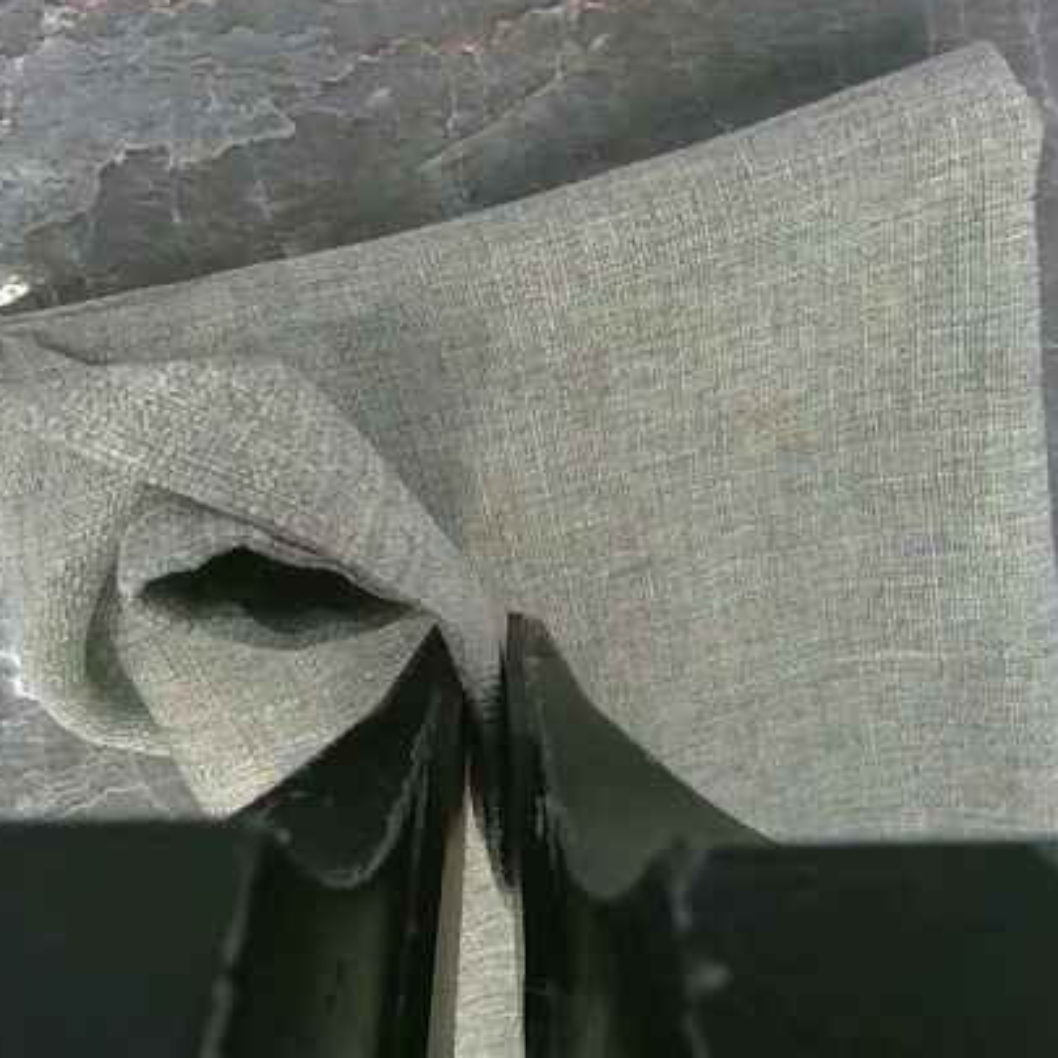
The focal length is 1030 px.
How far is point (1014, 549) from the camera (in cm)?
18.7
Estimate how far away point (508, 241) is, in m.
0.160
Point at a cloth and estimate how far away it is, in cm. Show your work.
Location: (696, 408)
Edge pixels: (53, 710), (1042, 436)
Size in the image = √((1042 − 53)² + (710 − 436)²) = 1026 px
Physical size ≈ 17.4 cm
Depth = focal length × physical size / size in the image = 1030 × 17.4 / 1026 = 17.5 cm
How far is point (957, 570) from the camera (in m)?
0.188
